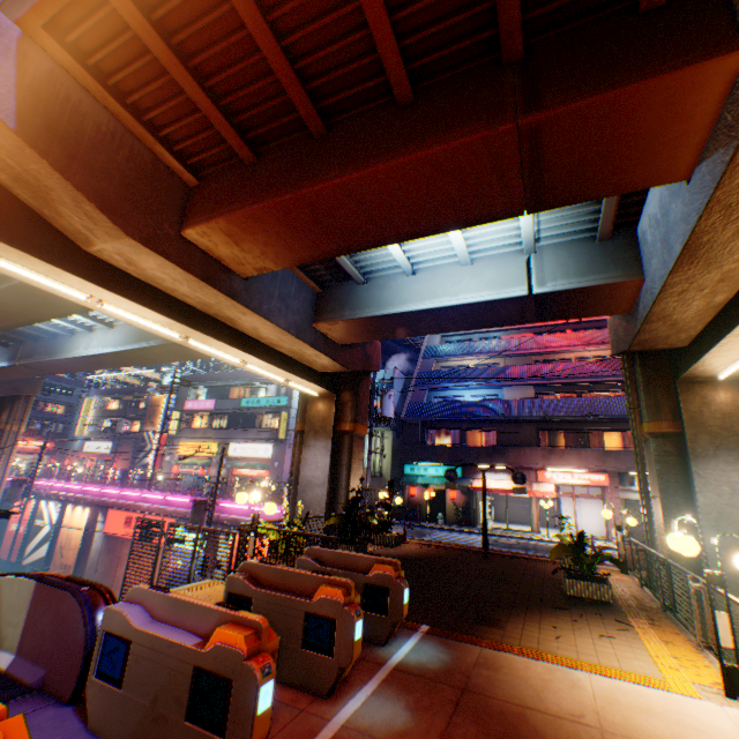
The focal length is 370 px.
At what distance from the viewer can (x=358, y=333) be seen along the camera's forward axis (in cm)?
1364

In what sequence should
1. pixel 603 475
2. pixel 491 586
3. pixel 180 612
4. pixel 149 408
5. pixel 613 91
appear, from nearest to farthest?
pixel 180 612, pixel 613 91, pixel 491 586, pixel 603 475, pixel 149 408

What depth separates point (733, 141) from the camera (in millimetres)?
4703

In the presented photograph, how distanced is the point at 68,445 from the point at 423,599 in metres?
62.8

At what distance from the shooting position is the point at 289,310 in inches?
468

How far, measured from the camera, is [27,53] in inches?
236

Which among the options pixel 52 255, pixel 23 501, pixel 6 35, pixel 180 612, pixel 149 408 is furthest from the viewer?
pixel 149 408

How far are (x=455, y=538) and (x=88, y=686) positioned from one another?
1991 centimetres

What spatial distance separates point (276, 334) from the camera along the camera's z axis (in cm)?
1196

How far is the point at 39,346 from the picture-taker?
2131cm

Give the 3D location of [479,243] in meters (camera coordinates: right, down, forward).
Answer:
(3.19, -3.66, 10.70)

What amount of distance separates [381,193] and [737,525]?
13.0 metres

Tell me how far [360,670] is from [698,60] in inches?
355

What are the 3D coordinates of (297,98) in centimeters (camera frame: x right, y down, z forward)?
(-129, -485, 661)

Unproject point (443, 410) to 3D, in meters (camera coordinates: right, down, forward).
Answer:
(5.64, 3.11, 28.00)

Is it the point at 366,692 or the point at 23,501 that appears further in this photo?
the point at 23,501

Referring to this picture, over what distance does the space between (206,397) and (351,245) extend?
3670cm

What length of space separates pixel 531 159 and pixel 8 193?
9.32 metres

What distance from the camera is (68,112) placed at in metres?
6.49

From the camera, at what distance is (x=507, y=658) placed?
18.8 feet

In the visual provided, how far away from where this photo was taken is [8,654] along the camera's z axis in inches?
179

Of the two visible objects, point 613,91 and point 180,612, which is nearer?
point 180,612

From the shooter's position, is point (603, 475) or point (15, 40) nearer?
point (15, 40)
